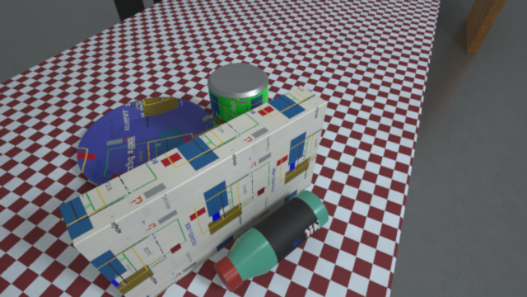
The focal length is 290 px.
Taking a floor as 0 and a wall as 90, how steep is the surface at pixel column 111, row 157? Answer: 0°.
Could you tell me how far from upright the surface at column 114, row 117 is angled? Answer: 60°.
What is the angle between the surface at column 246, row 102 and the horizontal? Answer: 90°.
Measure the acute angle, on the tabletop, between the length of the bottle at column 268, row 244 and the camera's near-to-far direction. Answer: 50°.
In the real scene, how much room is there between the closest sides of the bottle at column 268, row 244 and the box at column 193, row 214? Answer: 1 cm.
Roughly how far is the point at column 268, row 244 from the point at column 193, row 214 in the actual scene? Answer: 8 cm.
